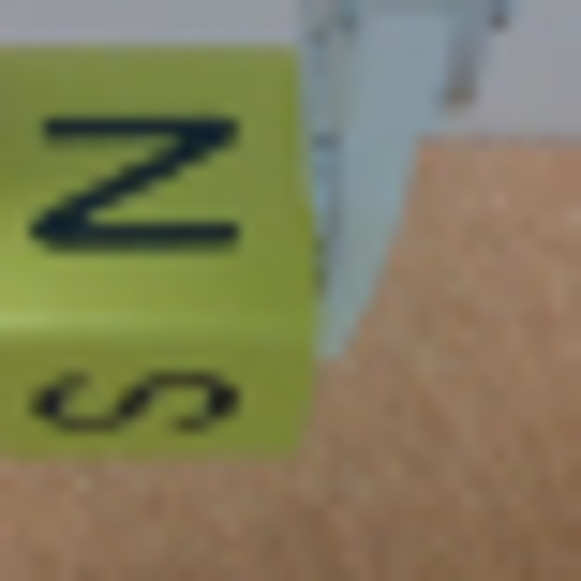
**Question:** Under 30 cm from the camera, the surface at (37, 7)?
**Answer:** no

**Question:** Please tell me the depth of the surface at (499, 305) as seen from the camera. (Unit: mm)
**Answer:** 503 mm

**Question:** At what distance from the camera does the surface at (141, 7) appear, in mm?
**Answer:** 474 mm

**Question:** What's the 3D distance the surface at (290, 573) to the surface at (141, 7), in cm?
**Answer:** 17.5 cm

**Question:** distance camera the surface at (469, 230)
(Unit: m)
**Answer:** 0.514 m

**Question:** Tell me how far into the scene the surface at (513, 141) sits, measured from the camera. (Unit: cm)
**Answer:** 52.7 cm

